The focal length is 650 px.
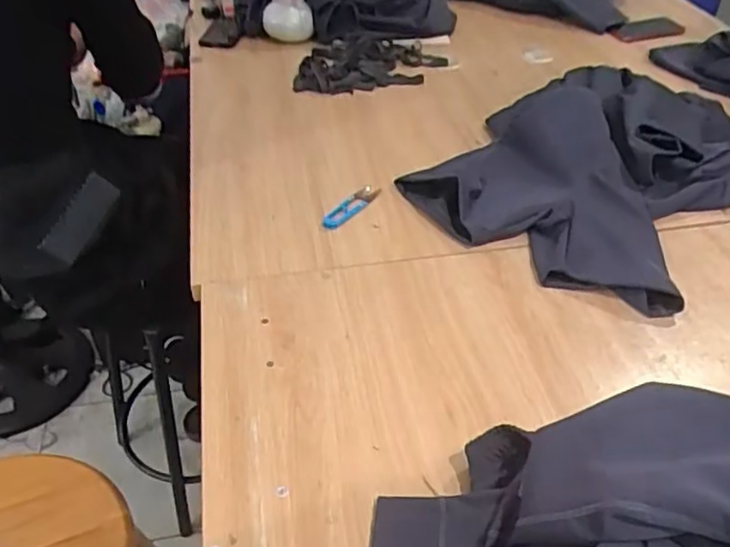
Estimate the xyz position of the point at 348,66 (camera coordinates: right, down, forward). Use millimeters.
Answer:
(-29, -378, 1202)

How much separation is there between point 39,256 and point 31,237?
26 mm

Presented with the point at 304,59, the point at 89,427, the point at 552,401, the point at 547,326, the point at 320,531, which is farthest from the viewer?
the point at 89,427

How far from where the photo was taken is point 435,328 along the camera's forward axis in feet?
2.416

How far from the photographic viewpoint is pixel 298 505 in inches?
22.54

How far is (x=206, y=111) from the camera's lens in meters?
1.140

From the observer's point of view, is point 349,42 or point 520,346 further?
point 349,42

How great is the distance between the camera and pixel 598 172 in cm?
89.3

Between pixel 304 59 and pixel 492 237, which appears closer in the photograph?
pixel 492 237

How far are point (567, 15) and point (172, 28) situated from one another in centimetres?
96.7

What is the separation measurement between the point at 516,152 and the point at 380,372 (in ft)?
1.489

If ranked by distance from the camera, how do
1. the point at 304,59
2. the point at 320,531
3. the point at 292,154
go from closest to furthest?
the point at 320,531
the point at 292,154
the point at 304,59

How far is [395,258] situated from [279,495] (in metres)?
0.348

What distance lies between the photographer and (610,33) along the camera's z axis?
1374 mm

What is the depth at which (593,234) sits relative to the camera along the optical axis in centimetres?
81.5

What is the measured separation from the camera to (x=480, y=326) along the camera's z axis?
0.743 m

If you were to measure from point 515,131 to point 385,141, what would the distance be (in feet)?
0.666

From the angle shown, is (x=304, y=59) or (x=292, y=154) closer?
(x=292, y=154)

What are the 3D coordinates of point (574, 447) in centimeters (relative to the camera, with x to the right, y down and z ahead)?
(16.8, 14.0, 51.8)

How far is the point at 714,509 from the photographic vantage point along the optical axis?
1.402 ft

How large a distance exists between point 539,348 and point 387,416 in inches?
7.90

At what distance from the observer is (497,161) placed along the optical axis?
3.200 feet

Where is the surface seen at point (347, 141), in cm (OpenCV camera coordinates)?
(-2.7, -20.9, 103.8)
